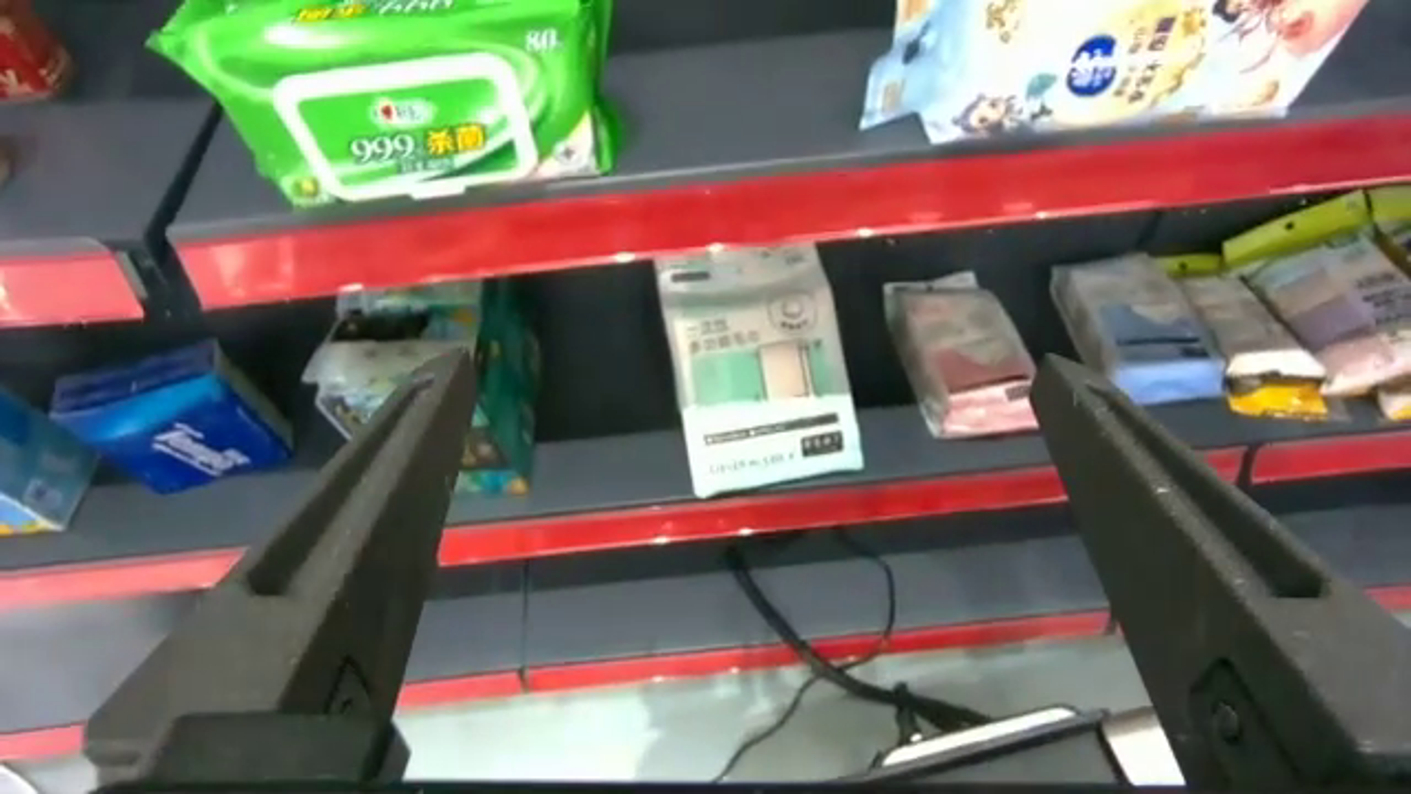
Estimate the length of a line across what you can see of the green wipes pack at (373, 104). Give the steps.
Actual size: about 17.7 cm
Endpoints: (219, 104), (600, 104)
Size in pixels = 600 - 219 = 381 px
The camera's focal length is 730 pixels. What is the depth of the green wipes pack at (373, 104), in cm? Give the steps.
Distance = focal length * actual size / size in pixels = 730 * 17.7 / 381 = 33.9 cm
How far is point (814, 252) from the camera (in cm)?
76.6
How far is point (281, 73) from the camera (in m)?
0.332
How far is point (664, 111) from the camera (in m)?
0.447
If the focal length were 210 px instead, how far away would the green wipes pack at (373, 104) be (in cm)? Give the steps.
Distance = focal length * actual size / size in pixels = 210 * 17.7 / 381 = 9.8 cm
